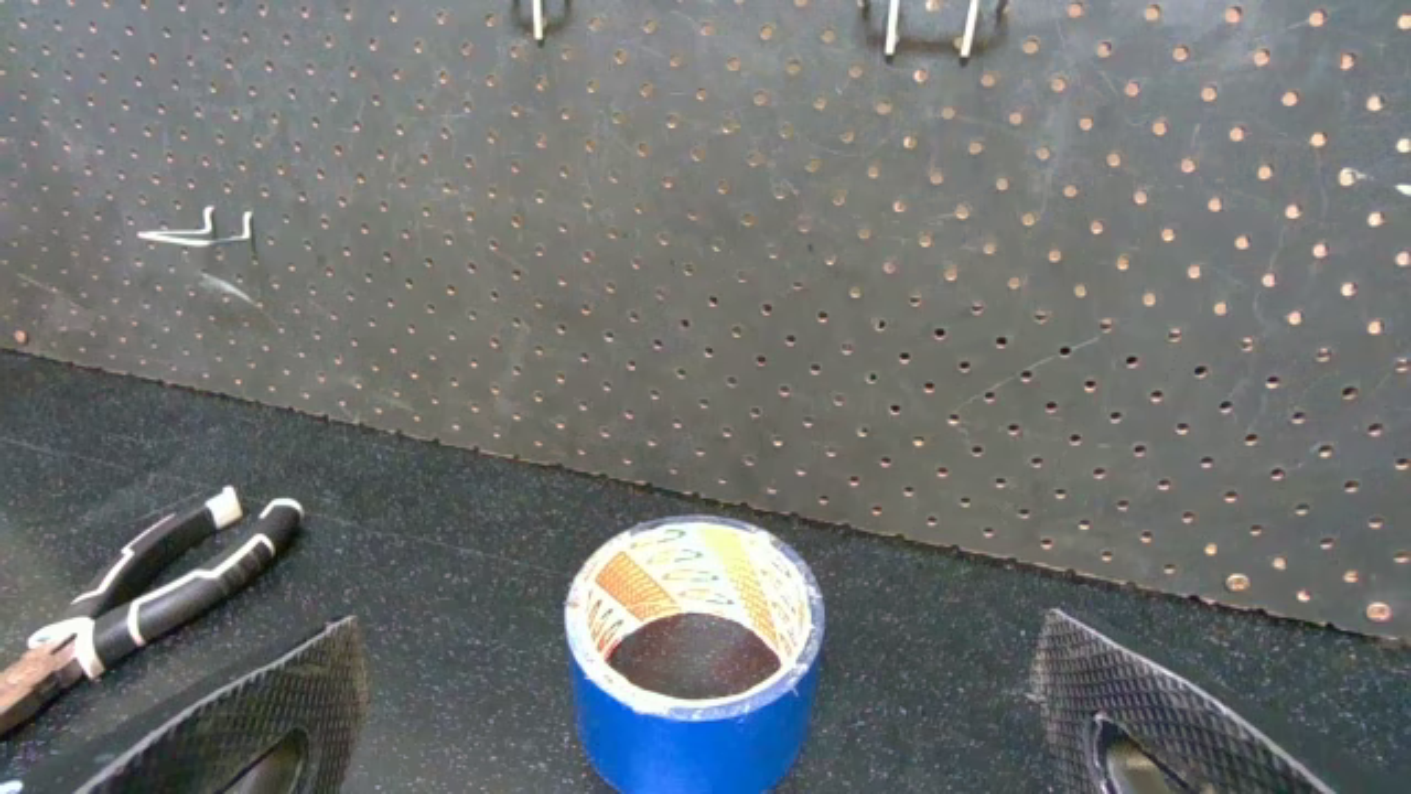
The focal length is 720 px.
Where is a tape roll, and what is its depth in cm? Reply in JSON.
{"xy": [693, 565], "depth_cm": 27.2}
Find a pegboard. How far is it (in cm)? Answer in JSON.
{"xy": [973, 307], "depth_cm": 31.2}
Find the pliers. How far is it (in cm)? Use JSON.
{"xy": [115, 618], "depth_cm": 27.7}
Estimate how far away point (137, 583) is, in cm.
30.6
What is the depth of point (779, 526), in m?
0.36
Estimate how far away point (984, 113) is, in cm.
28.6
